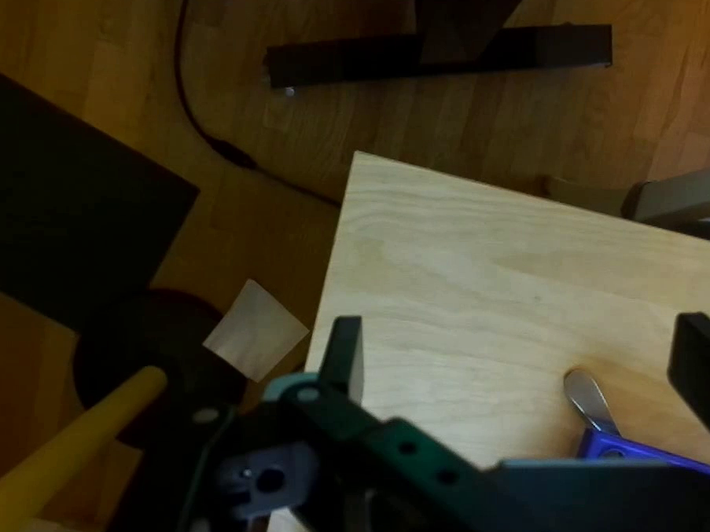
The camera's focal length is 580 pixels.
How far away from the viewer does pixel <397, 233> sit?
18.4 in
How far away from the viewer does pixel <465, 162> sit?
46.5 in
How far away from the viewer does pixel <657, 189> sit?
26.9 in
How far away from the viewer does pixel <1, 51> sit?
46.3 in
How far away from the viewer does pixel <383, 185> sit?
18.3 in
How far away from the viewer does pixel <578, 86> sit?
45.1 in
